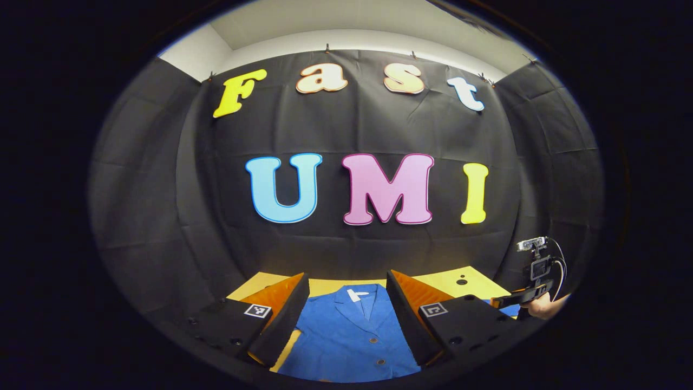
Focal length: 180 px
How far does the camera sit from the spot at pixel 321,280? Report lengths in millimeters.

737mm

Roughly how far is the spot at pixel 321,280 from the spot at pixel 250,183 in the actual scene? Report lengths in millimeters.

604mm

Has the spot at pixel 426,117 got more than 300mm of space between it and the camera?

yes

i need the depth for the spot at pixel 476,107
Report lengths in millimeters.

552mm

